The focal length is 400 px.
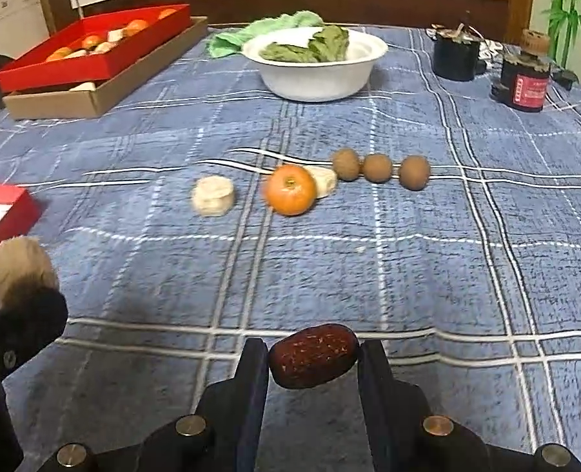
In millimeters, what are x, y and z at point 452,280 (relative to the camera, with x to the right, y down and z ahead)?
(91, 25, 209)

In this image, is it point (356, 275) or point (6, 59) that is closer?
point (356, 275)

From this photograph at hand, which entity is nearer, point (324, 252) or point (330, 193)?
point (324, 252)

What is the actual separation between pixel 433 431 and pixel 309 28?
462mm

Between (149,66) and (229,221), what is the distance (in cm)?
35.6

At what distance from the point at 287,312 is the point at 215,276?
0.166 ft

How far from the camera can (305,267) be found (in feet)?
0.742

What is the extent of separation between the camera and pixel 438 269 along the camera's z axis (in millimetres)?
215

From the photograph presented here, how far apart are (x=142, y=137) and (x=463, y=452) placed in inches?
14.75

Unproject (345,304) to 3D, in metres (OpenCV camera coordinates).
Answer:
(0.029, 0.036, 0.205)

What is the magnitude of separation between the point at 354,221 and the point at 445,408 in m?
0.131

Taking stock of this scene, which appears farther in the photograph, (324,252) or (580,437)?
(324,252)

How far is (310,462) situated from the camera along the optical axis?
145mm

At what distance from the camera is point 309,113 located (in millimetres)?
373

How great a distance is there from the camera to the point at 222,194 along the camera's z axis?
260mm

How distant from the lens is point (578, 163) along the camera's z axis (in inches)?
11.11

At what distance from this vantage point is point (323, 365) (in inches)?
4.47

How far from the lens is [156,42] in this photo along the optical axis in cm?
50.4

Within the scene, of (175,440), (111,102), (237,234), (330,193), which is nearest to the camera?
(175,440)

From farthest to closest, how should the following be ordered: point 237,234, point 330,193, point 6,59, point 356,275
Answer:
point 6,59 → point 330,193 → point 237,234 → point 356,275

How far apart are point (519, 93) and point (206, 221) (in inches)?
13.91

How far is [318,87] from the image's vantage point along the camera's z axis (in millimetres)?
363

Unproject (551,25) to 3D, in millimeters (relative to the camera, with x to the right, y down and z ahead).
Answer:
(597, -507, 684)
